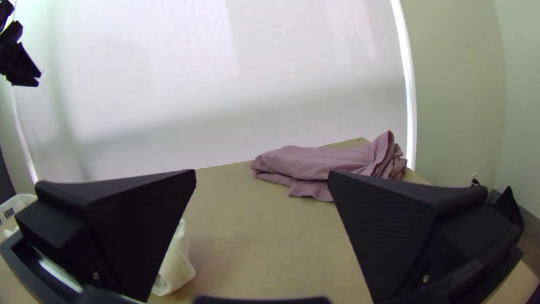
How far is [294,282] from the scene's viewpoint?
203 mm

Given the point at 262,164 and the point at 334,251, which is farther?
the point at 262,164

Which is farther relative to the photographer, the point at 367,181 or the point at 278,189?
the point at 278,189

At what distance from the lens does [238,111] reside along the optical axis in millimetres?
616

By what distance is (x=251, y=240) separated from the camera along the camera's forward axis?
284 mm

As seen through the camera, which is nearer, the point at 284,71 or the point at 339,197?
the point at 339,197

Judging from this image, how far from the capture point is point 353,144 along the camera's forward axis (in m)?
0.53

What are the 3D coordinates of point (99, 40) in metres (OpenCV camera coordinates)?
(-0.605, -0.366, 0.498)

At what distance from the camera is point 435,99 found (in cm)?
54.1

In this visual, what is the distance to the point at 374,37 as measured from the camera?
1.842 ft

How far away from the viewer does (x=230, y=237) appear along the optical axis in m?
0.30

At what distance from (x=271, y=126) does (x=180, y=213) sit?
55.9 cm

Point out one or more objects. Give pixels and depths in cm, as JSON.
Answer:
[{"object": "shirt", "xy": [175, 265], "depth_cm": 19.0}]

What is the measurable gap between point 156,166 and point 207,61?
1.273 feet

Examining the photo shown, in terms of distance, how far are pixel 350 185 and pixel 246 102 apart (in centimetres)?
55.5

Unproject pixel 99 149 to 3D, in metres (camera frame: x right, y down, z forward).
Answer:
(-0.650, 0.016, 0.630)

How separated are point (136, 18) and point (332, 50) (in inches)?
25.36

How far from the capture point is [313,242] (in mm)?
256
